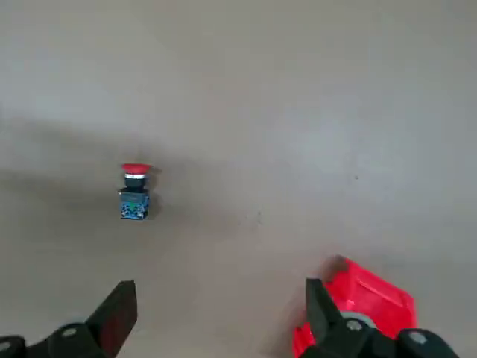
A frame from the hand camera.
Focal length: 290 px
### Lateral offset, tool tip to the red box at (357, 305)? Report lengths in cm. Reply in plain English.
About 17.6 cm right.

### Lateral offset, tool tip to the red-capped bottle at (134, 192)? Report lengths in cm. Reply in plain English.
About 14.0 cm left.

### Would the hand remain short of the red box at (357, 305) following a 10 cm forward move along its axis? (yes/no)
Yes.

### How far does the hand need to go straight ahead to be even with the red-capped bottle at (134, 192)? Report lengths in cm. Reply in plain English.
It's 25.3 cm.

